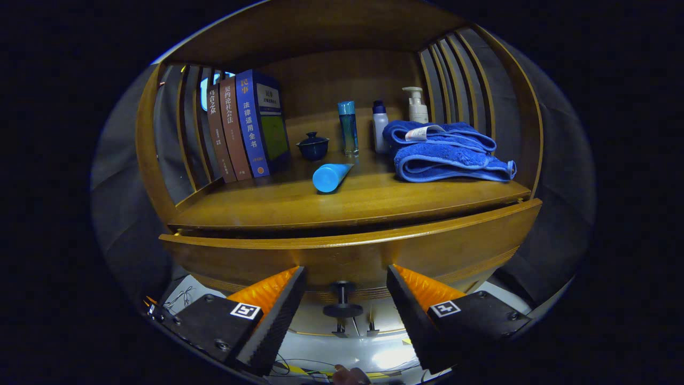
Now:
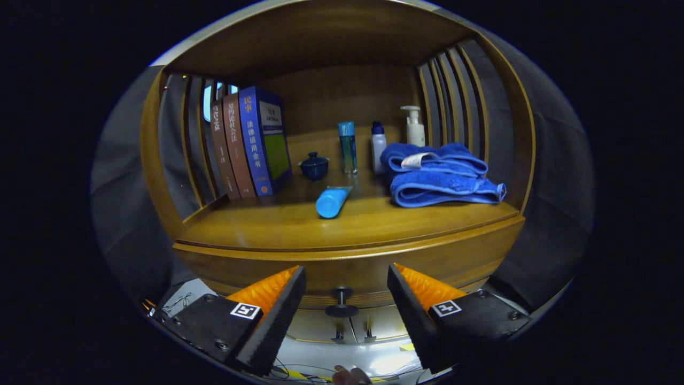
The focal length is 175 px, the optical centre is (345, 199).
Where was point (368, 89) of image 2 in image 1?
[368, 71]
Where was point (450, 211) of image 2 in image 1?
[460, 186]
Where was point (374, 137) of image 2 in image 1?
[375, 116]
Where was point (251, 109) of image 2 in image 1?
[248, 91]
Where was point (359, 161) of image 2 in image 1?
[361, 140]
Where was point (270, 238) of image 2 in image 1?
[262, 215]
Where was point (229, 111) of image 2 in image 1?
[225, 94]
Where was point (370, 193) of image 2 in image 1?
[372, 170]
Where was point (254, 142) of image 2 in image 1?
[250, 122]
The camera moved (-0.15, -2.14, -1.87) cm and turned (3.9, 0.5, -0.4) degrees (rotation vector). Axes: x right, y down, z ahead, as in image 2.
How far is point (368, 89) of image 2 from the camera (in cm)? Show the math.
Same point in image 1: (368, 71)
Lens distortion: too large to triangulate
Estimated depth ≈ 38.6 cm
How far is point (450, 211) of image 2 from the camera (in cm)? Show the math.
Same point in image 1: (460, 186)
Lens distortion: too large to triangulate
Estimated depth ≈ 19.3 cm
